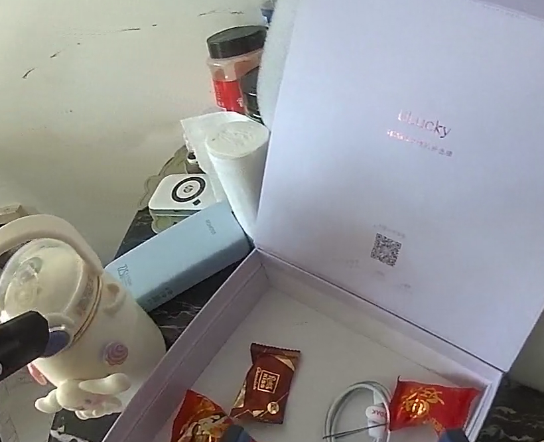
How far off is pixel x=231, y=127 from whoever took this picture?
34.4 centimetres.
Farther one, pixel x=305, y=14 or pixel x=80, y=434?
Pixel x=80, y=434.
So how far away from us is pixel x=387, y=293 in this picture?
26.8 centimetres.
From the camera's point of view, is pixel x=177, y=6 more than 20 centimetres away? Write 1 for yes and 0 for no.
1
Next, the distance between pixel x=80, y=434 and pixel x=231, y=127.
30.4 centimetres.
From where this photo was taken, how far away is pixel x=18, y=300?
22.7 centimetres.
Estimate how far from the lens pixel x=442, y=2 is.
20.2 centimetres.
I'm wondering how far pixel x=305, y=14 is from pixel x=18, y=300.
26.3 centimetres.
